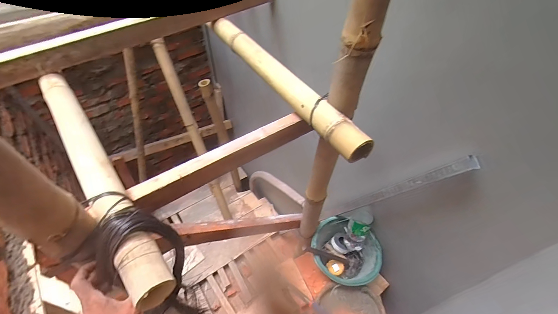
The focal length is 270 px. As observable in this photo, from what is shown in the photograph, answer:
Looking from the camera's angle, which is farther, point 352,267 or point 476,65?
point 352,267

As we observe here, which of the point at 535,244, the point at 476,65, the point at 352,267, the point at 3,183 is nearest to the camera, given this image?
the point at 3,183

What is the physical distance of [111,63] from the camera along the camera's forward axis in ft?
4.52

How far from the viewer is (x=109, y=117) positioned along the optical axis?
1534mm

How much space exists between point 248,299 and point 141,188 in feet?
4.70

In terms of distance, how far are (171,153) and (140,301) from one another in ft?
5.57

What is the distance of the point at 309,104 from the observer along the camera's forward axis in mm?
593

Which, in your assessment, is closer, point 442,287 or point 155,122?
point 442,287

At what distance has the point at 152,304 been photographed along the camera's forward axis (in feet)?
1.23

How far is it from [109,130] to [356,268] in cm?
152.4

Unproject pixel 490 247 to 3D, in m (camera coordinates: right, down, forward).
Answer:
(0.564, 0.243, 0.719)

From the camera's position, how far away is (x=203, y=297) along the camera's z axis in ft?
5.36

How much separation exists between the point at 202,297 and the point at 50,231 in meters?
1.50

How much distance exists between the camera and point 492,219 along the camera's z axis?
668 millimetres

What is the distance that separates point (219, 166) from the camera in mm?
589

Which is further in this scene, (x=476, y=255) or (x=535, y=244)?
(x=476, y=255)

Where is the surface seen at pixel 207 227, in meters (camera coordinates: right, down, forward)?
(-0.194, 0.190, 0.728)

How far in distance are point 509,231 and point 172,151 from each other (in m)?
1.85

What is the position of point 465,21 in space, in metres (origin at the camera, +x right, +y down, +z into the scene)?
(0.352, -0.254, 0.507)

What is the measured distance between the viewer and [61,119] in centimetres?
56.8

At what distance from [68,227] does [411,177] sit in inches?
30.07

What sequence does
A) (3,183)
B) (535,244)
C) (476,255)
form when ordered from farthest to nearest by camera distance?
(476,255) → (535,244) → (3,183)

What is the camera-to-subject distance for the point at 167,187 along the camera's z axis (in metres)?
0.53
